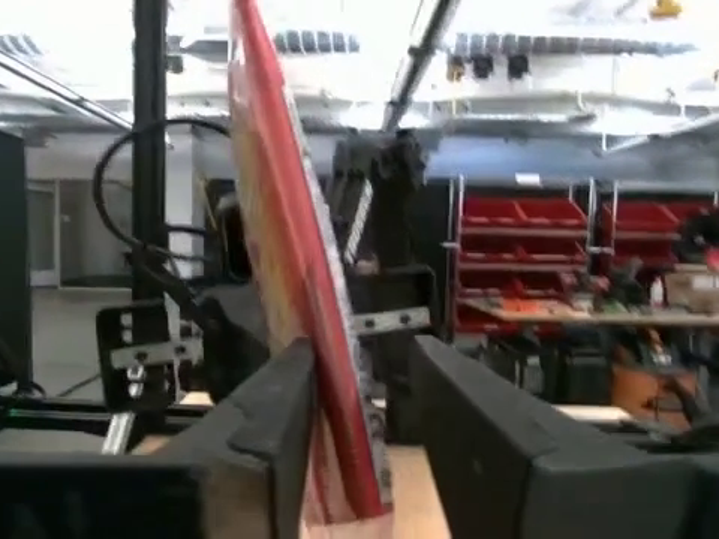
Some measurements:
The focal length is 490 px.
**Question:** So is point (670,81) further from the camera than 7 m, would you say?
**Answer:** nope

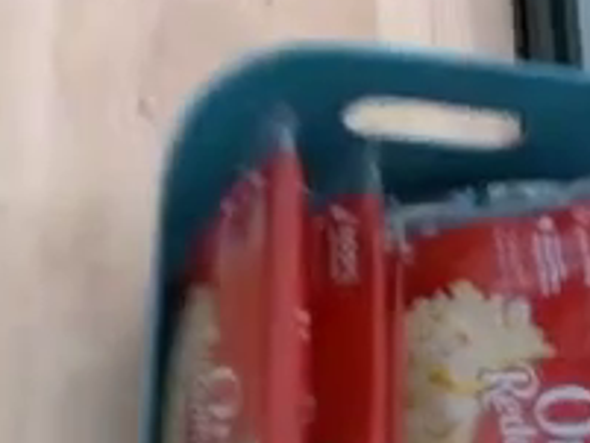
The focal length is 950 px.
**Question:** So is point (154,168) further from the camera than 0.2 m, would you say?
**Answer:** yep

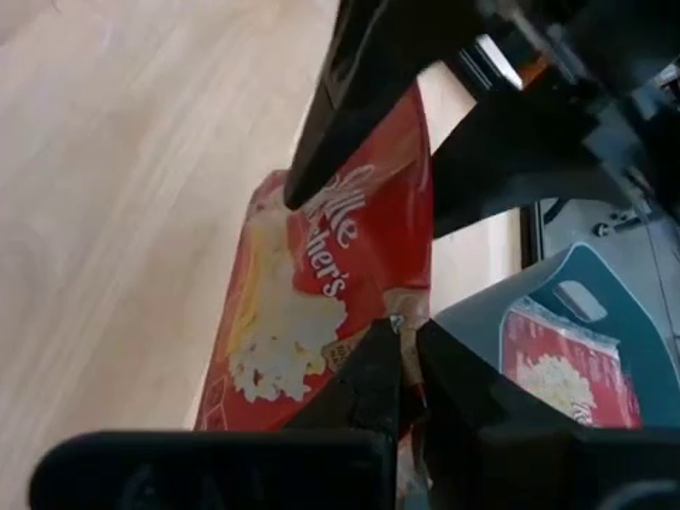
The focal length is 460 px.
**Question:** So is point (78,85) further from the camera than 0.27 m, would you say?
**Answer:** nope

